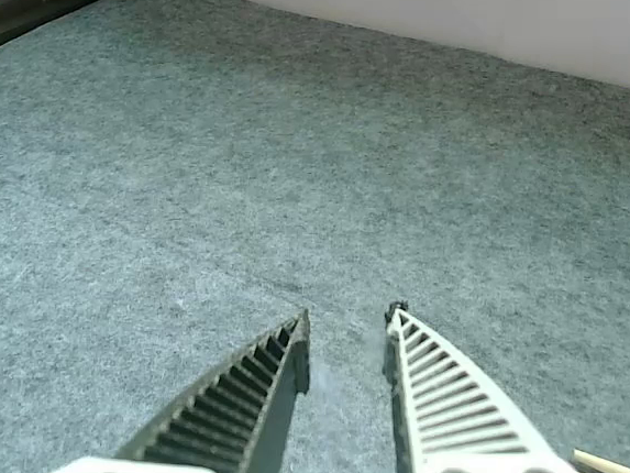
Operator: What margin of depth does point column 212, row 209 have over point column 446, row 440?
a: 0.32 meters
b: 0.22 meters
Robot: b
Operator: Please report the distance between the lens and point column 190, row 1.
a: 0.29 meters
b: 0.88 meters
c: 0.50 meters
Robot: c
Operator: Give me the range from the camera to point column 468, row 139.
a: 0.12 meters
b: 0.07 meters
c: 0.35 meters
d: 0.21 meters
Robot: c
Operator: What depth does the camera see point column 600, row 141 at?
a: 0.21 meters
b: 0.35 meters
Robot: b
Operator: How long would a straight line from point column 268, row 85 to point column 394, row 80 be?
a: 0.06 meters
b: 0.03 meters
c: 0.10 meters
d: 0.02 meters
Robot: c
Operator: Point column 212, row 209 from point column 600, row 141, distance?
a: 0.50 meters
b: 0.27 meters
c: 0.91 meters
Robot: b
